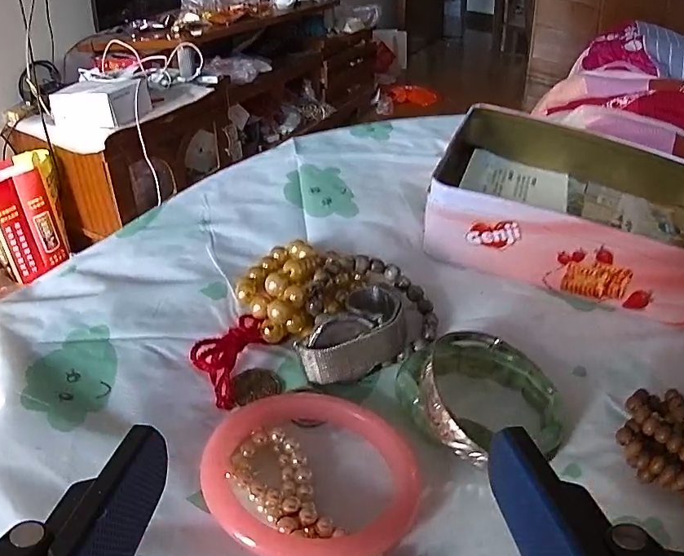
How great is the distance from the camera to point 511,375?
0.21m

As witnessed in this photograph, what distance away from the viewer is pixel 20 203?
3.491ft

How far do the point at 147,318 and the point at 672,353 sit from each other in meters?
0.28

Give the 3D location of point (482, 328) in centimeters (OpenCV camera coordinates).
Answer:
(7.0, 2.5, 24.3)

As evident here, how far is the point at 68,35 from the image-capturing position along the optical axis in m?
1.21

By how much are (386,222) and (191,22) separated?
1246mm

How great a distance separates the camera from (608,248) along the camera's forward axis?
0.24 meters

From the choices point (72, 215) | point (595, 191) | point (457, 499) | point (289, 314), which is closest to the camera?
point (457, 499)

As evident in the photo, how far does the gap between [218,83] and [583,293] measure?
1.23 metres

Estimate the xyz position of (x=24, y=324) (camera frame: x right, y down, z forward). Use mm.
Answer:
(-166, 23, 224)

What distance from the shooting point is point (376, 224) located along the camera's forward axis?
313 millimetres

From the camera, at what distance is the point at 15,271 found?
3.660 ft

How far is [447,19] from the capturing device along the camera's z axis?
3.65 meters

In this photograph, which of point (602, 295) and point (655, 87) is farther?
point (655, 87)

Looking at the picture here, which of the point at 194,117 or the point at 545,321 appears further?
the point at 194,117

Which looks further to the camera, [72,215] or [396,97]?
[396,97]

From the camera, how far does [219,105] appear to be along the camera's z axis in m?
1.32

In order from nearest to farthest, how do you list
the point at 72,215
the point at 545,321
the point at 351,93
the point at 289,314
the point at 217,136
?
the point at 289,314
the point at 545,321
the point at 72,215
the point at 217,136
the point at 351,93

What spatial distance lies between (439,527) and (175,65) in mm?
1312

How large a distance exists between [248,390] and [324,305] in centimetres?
5.1

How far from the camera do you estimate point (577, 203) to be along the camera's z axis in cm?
34.2

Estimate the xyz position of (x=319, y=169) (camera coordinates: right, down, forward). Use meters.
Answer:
(-0.016, -0.079, 0.356)

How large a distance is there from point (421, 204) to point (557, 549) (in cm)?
28.4
